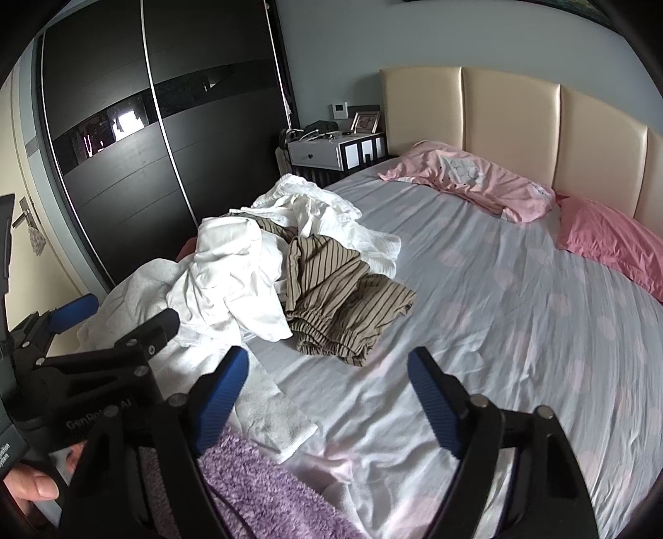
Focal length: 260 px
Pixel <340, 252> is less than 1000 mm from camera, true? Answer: Yes
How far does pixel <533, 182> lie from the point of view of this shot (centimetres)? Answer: The depth is 75.1 cm.
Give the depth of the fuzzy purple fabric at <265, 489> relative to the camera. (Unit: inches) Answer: Maybe 6.2 in.
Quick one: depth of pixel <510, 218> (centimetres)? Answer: Approximately 70.8 cm.
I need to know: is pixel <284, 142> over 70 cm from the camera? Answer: Yes
